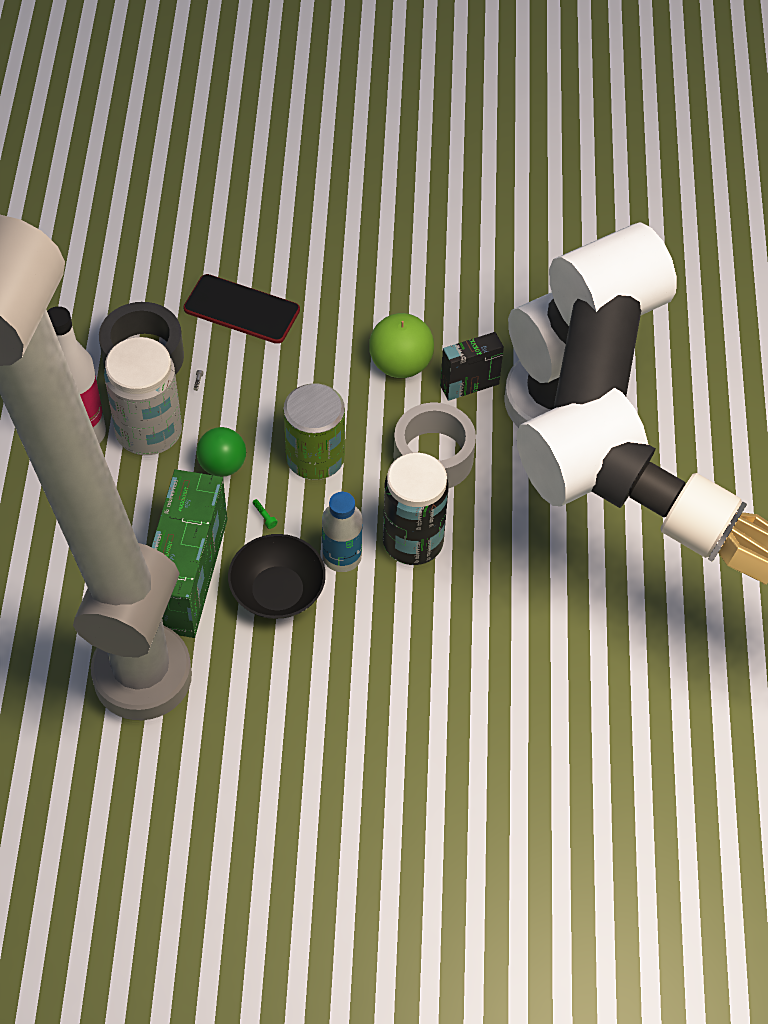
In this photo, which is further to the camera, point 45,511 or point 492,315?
point 492,315

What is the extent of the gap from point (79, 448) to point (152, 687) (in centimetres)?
45.1

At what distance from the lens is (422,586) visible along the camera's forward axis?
7.003 ft

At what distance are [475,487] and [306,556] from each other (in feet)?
0.79

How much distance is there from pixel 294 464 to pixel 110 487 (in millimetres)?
500

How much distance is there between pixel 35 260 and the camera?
148.2 cm

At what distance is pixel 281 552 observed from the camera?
2.14m

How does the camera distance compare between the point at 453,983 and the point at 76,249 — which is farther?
the point at 76,249

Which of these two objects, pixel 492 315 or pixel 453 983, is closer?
pixel 453 983

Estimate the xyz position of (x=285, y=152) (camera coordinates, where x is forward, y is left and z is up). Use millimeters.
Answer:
(2516, 140, 511)

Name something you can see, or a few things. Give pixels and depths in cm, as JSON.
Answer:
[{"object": "ball", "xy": [221, 451], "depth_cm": 216.7}, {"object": "can", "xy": [314, 431], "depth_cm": 212.4}]

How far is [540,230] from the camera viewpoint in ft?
8.02

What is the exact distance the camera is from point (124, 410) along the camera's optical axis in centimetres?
214.9

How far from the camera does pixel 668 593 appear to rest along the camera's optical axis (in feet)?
7.01

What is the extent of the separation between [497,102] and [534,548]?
0.76 metres

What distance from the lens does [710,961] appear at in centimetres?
189.1

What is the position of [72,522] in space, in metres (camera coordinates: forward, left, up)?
(1.730, 0.305, -0.010)

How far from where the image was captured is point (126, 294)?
93.31 inches
